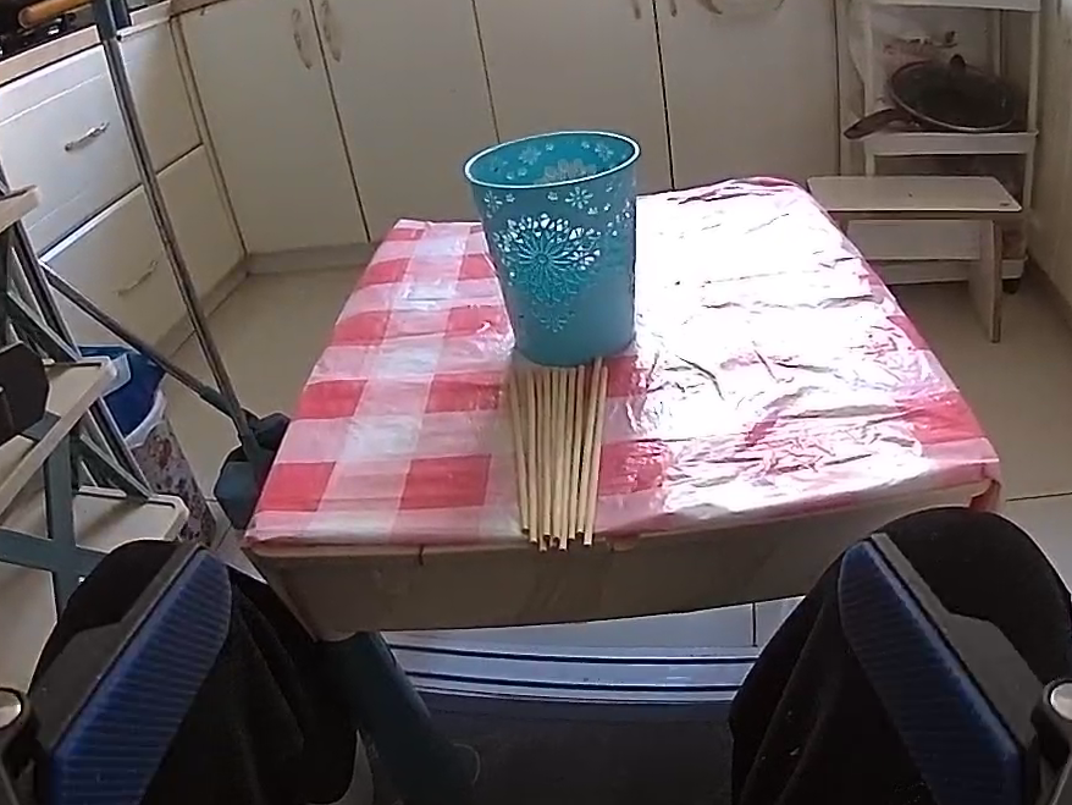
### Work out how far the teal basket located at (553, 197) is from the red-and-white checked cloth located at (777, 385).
0.220 m

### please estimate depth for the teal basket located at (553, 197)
0.539 m

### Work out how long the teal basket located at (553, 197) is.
0.206 m

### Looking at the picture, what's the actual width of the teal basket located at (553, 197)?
0.113 m

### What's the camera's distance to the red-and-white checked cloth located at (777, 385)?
0.551 m

